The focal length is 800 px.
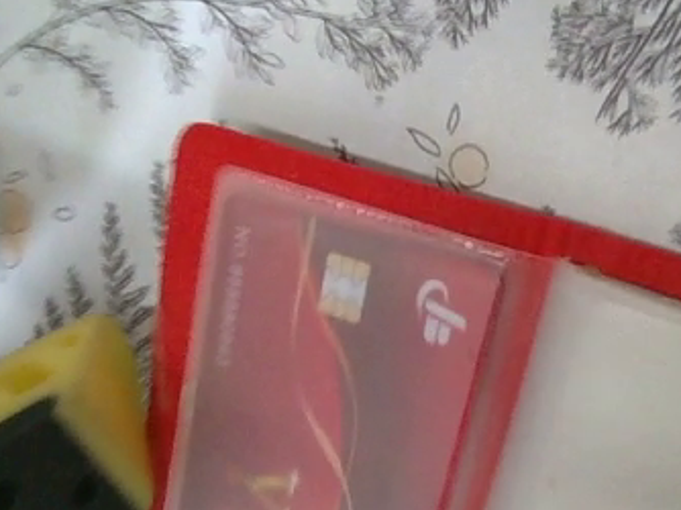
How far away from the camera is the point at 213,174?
15.0 cm

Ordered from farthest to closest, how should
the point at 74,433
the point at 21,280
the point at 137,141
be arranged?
1. the point at 21,280
2. the point at 137,141
3. the point at 74,433

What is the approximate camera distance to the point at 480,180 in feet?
0.44

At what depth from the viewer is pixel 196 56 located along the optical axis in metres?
0.17

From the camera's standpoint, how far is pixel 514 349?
0.424 feet

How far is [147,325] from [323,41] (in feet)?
0.25

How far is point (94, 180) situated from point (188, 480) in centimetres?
7.2

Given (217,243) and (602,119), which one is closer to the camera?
(602,119)

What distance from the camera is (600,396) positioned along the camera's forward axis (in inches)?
4.90

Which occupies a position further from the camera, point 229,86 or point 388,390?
point 229,86

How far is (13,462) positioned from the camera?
0.14 metres

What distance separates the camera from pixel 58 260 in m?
0.20

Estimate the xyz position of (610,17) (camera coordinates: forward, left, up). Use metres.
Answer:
(0.120, -0.041, 0.036)

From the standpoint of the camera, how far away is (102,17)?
18.3 centimetres

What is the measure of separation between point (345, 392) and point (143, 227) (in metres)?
0.07

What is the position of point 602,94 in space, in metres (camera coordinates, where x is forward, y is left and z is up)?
(0.121, -0.041, 0.025)

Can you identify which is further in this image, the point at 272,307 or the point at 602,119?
the point at 272,307

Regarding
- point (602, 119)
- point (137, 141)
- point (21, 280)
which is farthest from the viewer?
point (21, 280)

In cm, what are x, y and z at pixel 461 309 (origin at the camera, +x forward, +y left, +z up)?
(13.0, -2.0, -0.9)

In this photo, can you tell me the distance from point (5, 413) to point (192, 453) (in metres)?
0.04

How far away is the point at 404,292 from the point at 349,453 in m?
0.03

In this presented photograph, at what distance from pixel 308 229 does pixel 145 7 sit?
0.226 feet

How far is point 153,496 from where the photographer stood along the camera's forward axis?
17.2 centimetres
